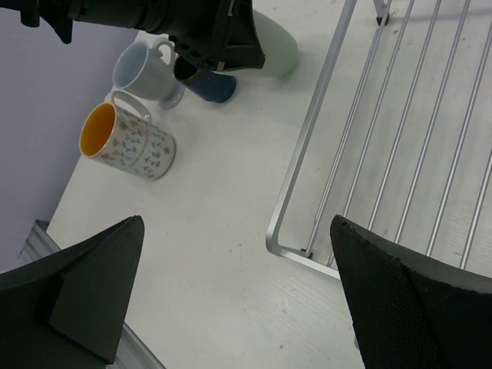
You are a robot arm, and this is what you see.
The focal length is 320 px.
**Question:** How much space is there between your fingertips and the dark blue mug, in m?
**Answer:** 0.346 meters

